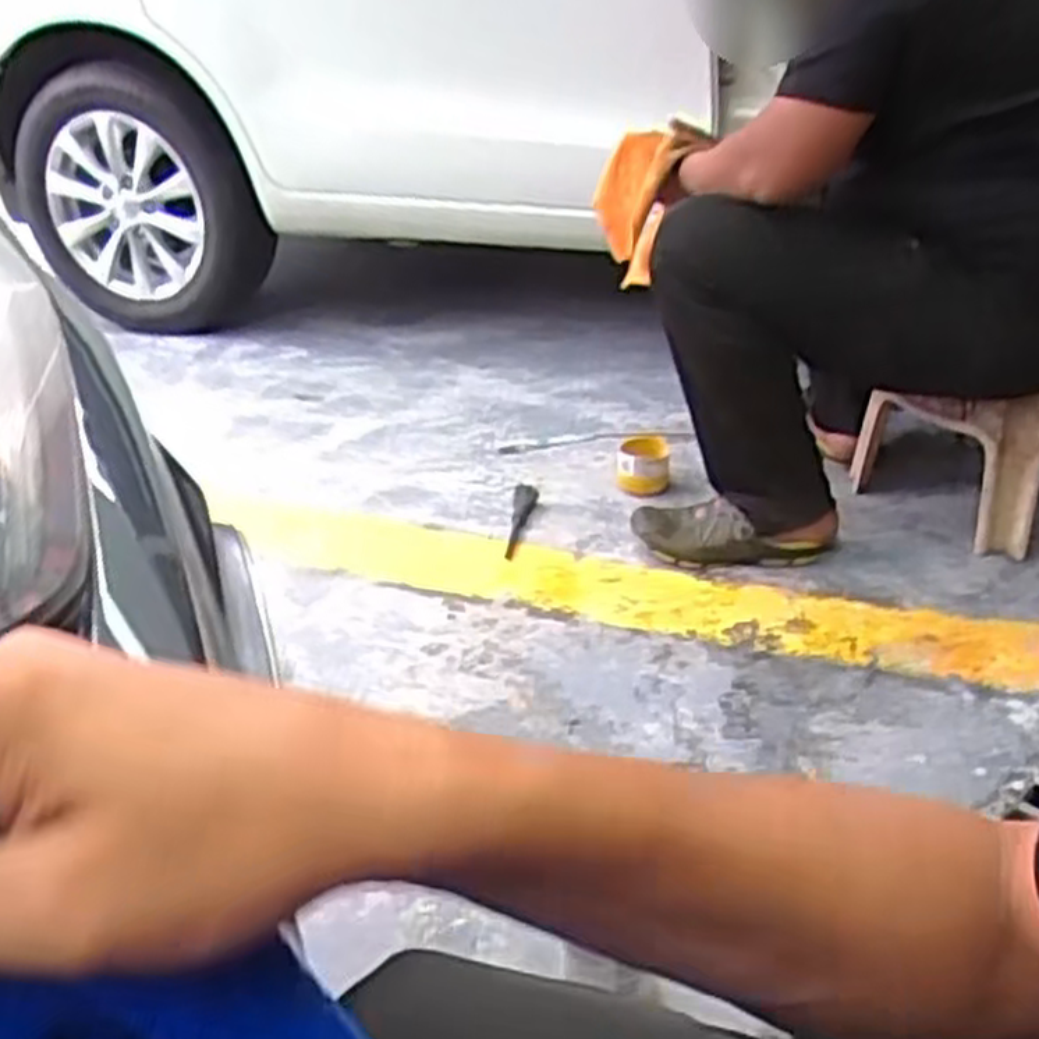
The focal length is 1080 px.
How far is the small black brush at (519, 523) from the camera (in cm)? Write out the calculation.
Edges: (522, 483), (511, 560)
Physical size across the view ≈ 12.3 cm
Apparent size = √((522 - 511)² + (560 - 483)²) = 78 px
Distance from the camera = focal length × physical size / apparent size = 1080 × 12.3 / 78 = 170.3 cm
